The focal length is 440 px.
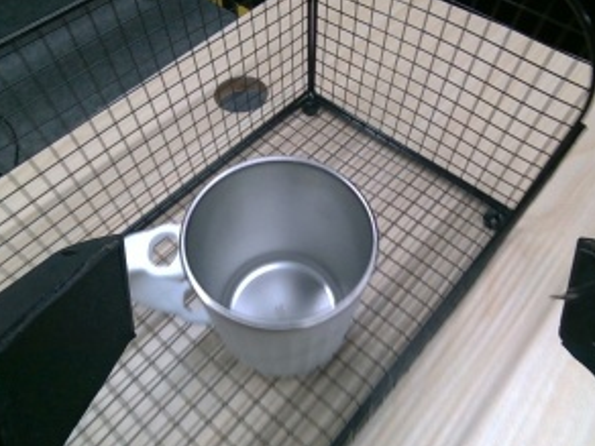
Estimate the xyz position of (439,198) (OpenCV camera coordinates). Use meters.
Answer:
(0.110, -0.019, 0.340)

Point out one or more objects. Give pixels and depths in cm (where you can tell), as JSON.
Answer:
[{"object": "wire basket", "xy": [443, 80]}, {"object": "steel mug", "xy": [280, 261], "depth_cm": 29.9}]

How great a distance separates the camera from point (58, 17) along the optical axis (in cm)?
20.0

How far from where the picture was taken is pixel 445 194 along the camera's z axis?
13.46 inches

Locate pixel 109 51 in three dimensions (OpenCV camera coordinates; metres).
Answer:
(-0.618, -0.562, 1.464)

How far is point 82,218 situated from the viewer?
13.31 inches

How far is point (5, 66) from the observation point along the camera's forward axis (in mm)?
1424

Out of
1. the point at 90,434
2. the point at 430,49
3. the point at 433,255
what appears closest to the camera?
the point at 90,434

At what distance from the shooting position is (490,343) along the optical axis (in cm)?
27.8

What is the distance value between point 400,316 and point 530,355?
0.084 metres

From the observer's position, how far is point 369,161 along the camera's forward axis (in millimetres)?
362

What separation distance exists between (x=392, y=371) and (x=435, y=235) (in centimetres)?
10.8

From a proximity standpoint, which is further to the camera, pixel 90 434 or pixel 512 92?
pixel 512 92

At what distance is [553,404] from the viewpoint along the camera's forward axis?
0.257m

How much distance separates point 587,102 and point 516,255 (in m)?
0.118

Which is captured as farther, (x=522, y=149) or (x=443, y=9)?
(x=443, y=9)

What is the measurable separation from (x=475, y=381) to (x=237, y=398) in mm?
145

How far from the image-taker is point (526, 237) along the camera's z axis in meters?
0.320
